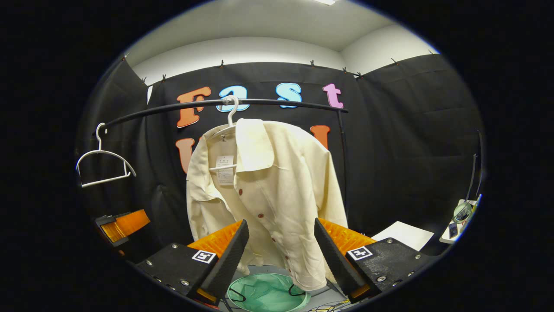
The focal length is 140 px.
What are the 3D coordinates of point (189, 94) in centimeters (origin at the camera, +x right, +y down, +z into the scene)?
(-67.3, -56.4, 79.1)

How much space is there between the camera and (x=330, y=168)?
0.789 feet

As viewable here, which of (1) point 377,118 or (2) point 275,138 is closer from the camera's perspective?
(2) point 275,138

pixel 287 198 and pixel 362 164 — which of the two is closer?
pixel 287 198

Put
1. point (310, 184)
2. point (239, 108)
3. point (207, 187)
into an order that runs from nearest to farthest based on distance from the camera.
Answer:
point (310, 184) → point (207, 187) → point (239, 108)

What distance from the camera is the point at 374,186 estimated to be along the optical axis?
3.495ft

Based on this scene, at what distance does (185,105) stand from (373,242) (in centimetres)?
42.6

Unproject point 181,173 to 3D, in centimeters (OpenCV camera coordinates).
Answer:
(-70.7, 11.5, 84.2)

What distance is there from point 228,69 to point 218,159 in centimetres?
101.1

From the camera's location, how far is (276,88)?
0.905 meters

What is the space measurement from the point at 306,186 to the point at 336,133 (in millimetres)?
924

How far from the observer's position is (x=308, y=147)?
24.1cm

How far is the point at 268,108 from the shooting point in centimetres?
91.1

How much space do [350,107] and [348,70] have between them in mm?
623

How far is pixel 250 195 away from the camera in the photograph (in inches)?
11.35

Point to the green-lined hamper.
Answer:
(267, 294)

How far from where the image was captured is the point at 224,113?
0.887 metres

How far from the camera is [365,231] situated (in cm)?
110.7
